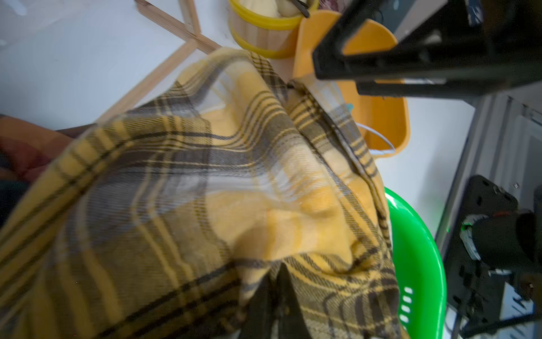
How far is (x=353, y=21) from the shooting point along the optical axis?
3.19 inches

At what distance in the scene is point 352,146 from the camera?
0.455ft

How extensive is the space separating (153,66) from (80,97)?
11.4 cm

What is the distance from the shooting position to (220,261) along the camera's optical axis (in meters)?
0.08

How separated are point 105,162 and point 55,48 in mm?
382

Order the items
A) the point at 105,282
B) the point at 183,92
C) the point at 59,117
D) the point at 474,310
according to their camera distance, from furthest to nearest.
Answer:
the point at 59,117 > the point at 474,310 > the point at 183,92 > the point at 105,282

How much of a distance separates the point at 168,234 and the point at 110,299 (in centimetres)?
2.8

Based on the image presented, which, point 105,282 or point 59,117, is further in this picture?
point 59,117

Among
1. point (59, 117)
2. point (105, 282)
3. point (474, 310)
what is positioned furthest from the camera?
point (59, 117)

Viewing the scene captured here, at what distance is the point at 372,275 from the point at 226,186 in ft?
0.30

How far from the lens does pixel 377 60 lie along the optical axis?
0.250ft

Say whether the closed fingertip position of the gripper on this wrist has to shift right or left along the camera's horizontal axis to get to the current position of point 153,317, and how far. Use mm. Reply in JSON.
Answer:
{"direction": "left", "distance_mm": 45}

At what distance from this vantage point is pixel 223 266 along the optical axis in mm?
84

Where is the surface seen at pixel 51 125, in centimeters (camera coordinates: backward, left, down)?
(-26.9, 31.0, -5.4)

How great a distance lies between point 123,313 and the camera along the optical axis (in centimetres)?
7.2

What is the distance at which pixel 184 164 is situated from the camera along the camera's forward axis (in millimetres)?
108

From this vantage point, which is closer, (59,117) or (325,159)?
(325,159)

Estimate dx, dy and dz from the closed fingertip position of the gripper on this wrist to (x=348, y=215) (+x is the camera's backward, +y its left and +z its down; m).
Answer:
(-0.021, -0.048, -0.022)

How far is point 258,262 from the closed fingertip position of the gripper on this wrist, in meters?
0.02

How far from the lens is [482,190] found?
0.965ft

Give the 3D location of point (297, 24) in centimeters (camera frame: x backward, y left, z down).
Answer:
(-31.3, -4.5, -21.7)

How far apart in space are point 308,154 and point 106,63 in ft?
1.28

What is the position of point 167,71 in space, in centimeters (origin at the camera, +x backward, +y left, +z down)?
(-31.4, 16.9, -14.6)

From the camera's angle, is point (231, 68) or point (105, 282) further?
point (231, 68)

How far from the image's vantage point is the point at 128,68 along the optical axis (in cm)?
31.8

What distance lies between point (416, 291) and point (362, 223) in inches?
4.29

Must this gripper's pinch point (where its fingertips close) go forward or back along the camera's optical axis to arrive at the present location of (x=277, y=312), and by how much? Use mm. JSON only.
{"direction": "back", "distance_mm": 27}
